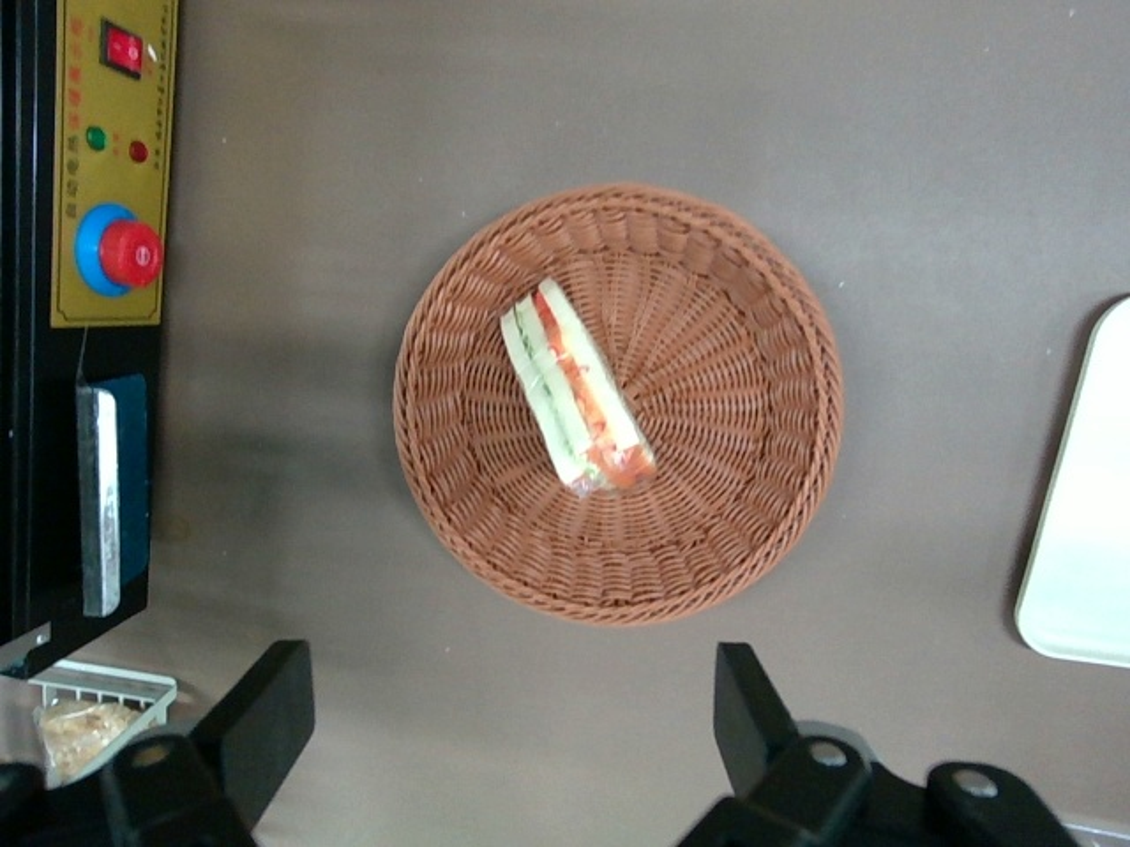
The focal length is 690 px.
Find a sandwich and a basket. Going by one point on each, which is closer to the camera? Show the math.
Sandwich: pixel (574, 390), depth ≈ 40.5 cm
Basket: pixel (742, 512), depth ≈ 48.5 cm
Comparison: 40.5 < 48.5
Closer: sandwich
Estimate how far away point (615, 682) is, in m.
0.55
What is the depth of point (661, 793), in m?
0.57
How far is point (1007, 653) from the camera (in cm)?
51.5
